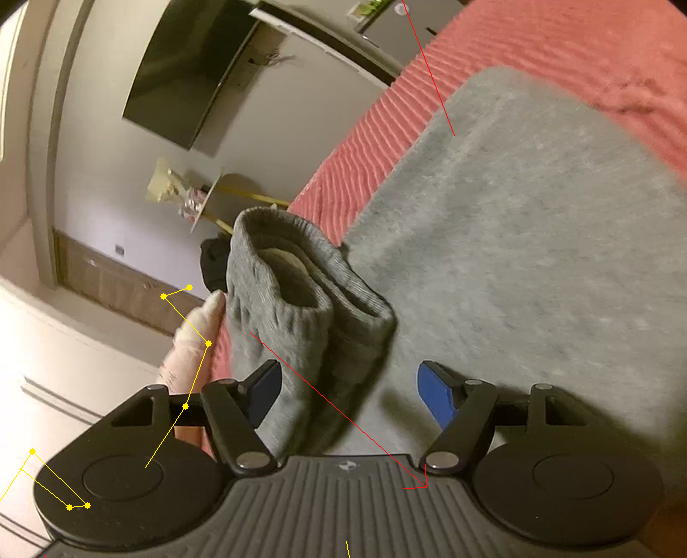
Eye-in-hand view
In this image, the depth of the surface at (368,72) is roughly 129.7 centimeters.
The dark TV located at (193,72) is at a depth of 140.5 centimeters.
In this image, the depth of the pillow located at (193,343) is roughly 69.5 centimeters.
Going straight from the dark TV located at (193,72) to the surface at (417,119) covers 174.3 centimeters.
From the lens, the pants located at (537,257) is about 12.2 centimeters away.
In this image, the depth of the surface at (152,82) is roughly 139.6 centimeters.
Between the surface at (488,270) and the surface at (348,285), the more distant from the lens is the surface at (348,285).
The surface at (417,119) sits 32.0 centimeters from the camera.
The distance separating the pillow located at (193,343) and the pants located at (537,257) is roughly 73.9 centimeters.
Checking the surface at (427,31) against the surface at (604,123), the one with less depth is the surface at (604,123).
